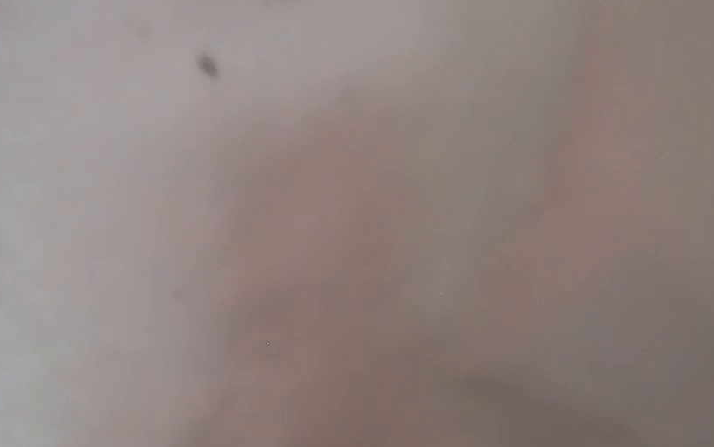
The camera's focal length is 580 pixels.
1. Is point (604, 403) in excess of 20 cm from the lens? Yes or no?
No.
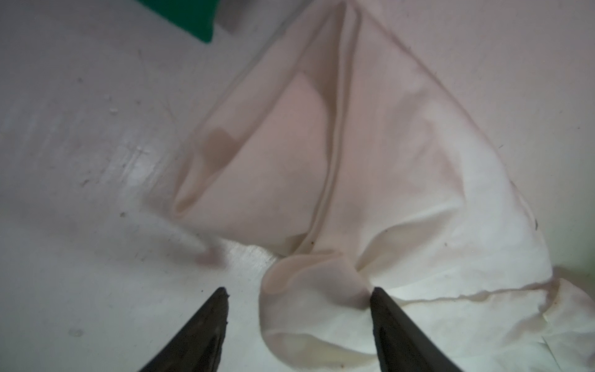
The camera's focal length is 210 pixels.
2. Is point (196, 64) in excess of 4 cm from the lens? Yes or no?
Yes.
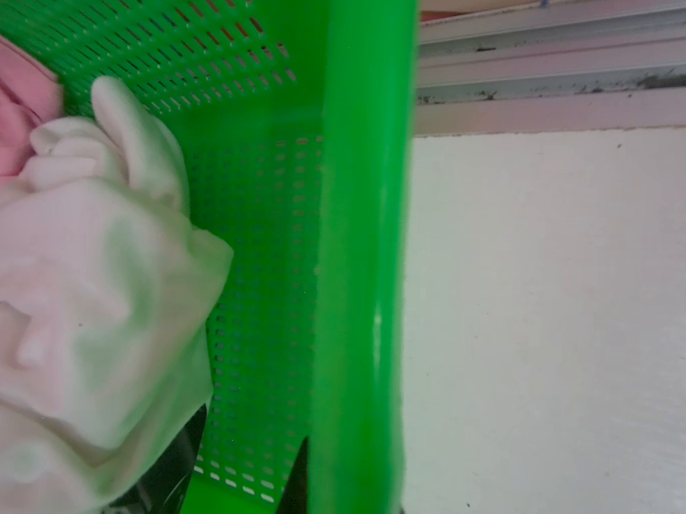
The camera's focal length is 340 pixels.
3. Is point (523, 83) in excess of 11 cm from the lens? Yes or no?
Yes.
